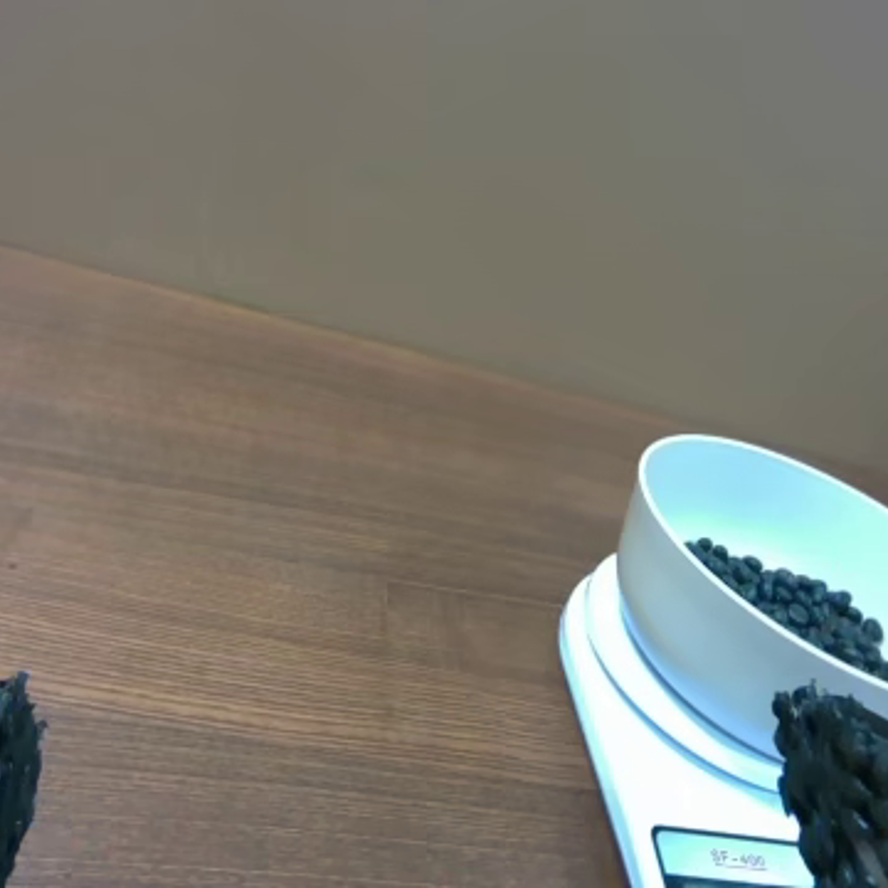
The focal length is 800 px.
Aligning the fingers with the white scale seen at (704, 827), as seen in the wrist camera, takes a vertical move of 17.7 centimeters down.
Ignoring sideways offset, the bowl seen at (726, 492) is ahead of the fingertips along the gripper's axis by 27.7 centimeters.
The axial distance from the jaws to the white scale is 12.7 centimeters.
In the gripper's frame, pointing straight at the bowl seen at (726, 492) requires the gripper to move down.
